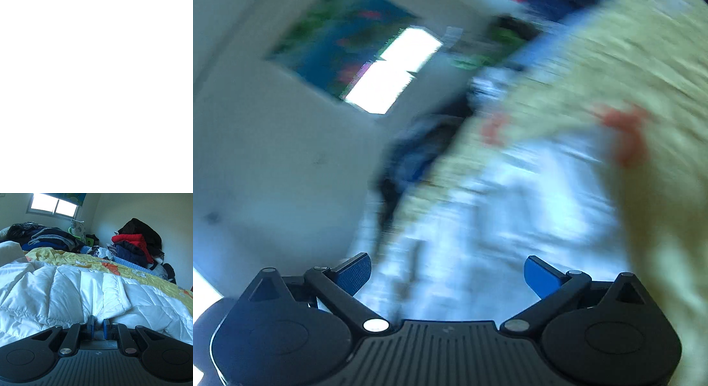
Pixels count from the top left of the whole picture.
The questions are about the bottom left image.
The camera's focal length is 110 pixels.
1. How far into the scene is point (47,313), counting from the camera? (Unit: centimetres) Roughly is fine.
12 cm.
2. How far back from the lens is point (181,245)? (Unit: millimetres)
1461 mm.
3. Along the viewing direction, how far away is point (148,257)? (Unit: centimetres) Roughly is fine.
144 cm.
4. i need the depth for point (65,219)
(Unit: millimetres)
1821 mm.
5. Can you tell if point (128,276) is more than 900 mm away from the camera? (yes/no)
No.
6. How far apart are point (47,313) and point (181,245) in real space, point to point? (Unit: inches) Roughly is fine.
88 in.
